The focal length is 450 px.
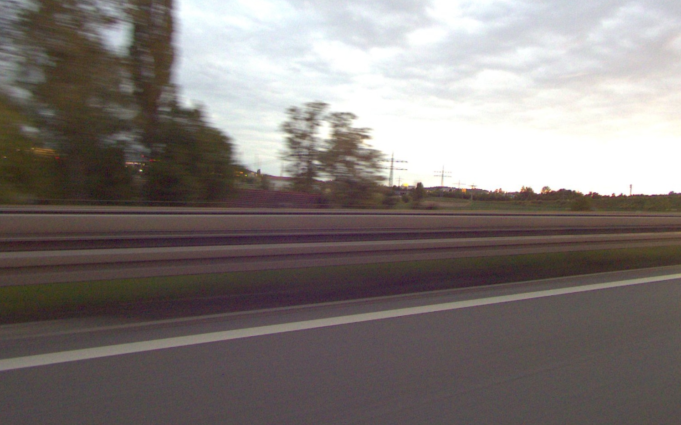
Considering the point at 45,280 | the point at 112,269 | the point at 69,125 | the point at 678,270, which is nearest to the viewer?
the point at 45,280

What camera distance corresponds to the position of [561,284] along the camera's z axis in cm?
827

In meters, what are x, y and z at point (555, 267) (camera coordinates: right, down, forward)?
(4.69, 1.16, 9.80)

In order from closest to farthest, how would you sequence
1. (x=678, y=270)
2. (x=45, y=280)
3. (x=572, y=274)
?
1. (x=45, y=280)
2. (x=572, y=274)
3. (x=678, y=270)

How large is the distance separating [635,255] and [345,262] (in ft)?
30.4

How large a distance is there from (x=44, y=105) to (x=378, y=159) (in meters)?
37.7

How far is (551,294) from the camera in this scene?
7381 mm

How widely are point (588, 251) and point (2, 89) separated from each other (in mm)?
54115

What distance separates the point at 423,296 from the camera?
6.97 meters

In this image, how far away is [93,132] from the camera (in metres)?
43.9

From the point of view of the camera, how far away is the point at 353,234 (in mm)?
10309

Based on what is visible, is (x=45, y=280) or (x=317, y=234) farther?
(x=317, y=234)

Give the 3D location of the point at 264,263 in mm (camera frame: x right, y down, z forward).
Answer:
(-1050, 673, 6200)

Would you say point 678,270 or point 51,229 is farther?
point 678,270

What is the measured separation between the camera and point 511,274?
8660 millimetres

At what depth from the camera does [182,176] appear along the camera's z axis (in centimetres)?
4494

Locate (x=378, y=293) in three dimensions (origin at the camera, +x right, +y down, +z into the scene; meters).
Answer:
(0.57, 1.17, 6.79)

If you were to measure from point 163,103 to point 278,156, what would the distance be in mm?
17844

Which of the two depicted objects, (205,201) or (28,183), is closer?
(28,183)

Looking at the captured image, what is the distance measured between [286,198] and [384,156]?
13.0m

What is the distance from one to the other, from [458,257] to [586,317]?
3341 mm

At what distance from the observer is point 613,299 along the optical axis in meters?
7.09

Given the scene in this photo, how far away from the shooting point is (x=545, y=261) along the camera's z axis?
1020 centimetres
